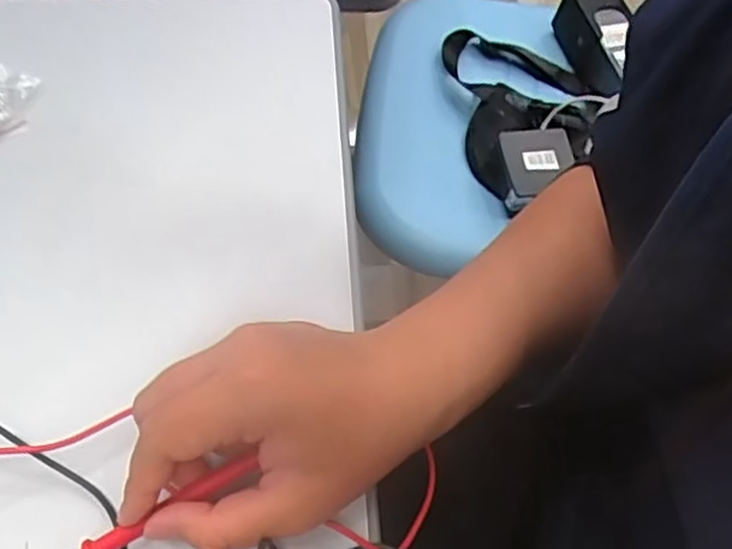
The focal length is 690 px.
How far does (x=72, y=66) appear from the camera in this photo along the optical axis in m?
0.434

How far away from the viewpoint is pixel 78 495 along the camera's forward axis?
27.8cm

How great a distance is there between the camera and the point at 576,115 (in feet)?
2.328

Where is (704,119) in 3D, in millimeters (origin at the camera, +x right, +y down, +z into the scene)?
(120, -55, 258)

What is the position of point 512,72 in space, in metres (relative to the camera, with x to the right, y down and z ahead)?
(0.154, -0.214, 0.763)

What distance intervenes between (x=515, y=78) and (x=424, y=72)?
105mm

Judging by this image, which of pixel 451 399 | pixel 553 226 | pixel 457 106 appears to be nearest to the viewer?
pixel 451 399

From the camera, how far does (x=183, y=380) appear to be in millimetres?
247

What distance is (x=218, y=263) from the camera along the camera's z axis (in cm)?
53.1

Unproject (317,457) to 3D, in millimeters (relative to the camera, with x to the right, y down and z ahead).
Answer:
(-18, 65, 242)

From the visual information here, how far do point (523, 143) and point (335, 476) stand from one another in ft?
1.627

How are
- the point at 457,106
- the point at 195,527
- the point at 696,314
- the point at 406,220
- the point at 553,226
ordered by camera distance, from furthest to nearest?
the point at 457,106
the point at 406,220
the point at 553,226
the point at 195,527
the point at 696,314

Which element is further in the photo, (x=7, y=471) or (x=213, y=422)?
(x=7, y=471)

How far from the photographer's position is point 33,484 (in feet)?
0.921

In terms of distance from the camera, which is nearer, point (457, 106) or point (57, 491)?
point (57, 491)

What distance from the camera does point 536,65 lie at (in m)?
0.787

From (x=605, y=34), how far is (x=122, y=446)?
2.058ft

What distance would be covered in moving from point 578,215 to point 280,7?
22.2 centimetres

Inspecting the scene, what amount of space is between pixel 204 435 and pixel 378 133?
0.499 metres

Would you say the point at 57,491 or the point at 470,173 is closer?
the point at 57,491

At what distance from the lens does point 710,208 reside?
20.5 cm

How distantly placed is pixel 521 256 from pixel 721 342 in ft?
0.425

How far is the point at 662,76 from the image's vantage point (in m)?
0.275
